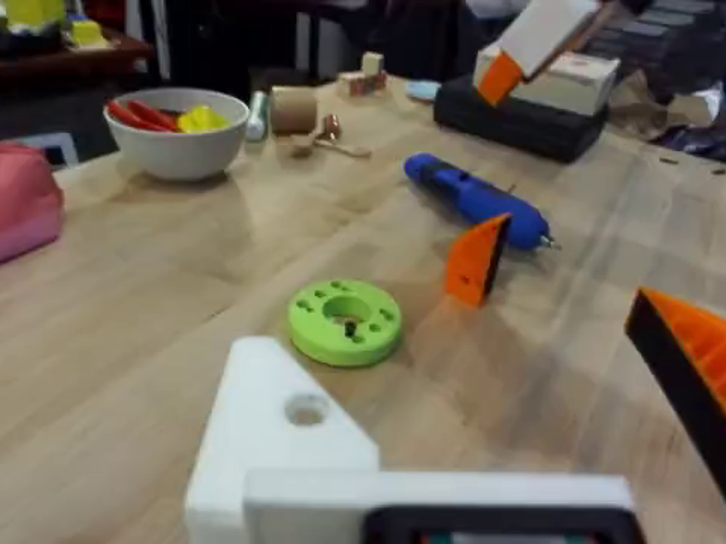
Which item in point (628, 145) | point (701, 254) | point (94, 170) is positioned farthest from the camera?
point (628, 145)

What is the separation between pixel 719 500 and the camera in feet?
1.09

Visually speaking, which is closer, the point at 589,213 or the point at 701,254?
the point at 701,254

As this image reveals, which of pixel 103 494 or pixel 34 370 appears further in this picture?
pixel 34 370

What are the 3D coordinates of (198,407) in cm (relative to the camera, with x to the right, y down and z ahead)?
(-10.7, 8.9, 36.2)

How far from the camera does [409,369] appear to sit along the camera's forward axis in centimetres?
40.8

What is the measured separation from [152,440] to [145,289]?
0.16 m

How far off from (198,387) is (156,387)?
28 millimetres

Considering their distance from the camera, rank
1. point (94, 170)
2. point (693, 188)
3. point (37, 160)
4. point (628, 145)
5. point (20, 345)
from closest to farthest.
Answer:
point (20, 345) < point (37, 160) < point (94, 170) < point (693, 188) < point (628, 145)

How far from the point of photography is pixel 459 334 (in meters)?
0.45

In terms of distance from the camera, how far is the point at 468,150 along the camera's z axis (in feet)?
2.59

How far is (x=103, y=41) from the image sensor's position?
5.003 feet

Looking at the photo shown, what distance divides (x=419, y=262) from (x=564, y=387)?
18.4cm

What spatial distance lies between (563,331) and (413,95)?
630mm

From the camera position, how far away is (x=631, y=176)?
0.76 metres

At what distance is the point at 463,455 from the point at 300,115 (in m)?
0.55

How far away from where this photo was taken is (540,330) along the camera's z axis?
458mm

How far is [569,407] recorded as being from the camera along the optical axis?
388 millimetres

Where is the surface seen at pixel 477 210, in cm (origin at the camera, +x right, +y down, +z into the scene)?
(12.0, -6.4, 57.7)

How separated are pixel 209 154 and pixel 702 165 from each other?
71.6 cm

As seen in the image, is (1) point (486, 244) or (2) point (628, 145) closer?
(1) point (486, 244)

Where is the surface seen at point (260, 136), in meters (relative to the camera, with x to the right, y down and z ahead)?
(-0.137, -0.182, 0.747)

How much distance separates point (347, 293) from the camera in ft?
1.46
